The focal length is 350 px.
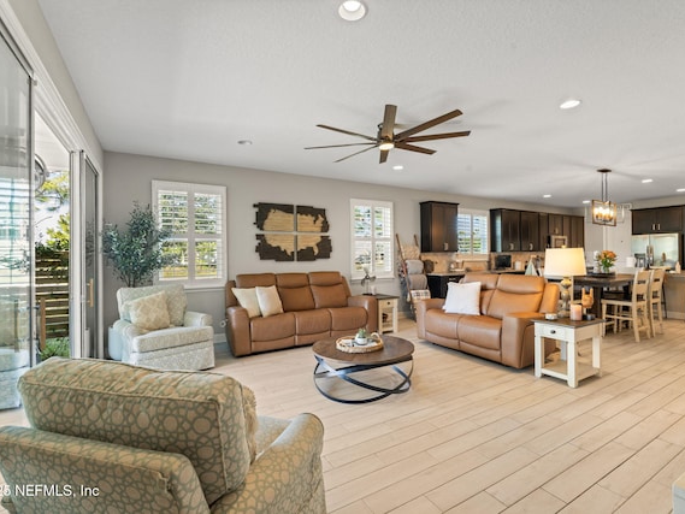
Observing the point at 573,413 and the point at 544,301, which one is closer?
the point at 573,413

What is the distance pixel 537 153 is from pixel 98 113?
503 cm

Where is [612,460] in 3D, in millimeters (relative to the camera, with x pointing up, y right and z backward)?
(-1235, 1639, -2096)

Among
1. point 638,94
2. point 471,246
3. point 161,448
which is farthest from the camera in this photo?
point 471,246

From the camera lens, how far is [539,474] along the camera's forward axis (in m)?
1.98

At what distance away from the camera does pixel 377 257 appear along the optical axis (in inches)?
265

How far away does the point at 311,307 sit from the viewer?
5374 mm

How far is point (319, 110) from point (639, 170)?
528cm

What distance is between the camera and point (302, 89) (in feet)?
9.41

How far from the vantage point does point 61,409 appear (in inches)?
38.5

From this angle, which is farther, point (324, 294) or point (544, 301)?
point (324, 294)

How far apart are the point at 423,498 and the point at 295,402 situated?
4.87 feet

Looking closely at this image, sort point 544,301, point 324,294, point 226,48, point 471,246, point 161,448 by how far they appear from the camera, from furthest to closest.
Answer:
1. point 471,246
2. point 324,294
3. point 544,301
4. point 226,48
5. point 161,448

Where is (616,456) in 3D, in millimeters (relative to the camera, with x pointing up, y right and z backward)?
(-1234, 1697, -2132)

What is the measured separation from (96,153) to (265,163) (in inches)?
78.6

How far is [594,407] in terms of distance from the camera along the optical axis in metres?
2.81

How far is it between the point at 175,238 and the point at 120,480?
14.9 feet

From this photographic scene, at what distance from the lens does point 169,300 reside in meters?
4.22

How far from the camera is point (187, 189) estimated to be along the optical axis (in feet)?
16.5

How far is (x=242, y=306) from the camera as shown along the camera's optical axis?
4.73 metres

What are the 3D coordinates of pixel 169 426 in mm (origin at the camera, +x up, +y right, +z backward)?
(-427, -435, -898)

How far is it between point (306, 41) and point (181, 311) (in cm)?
333

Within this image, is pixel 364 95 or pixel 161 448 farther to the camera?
pixel 364 95
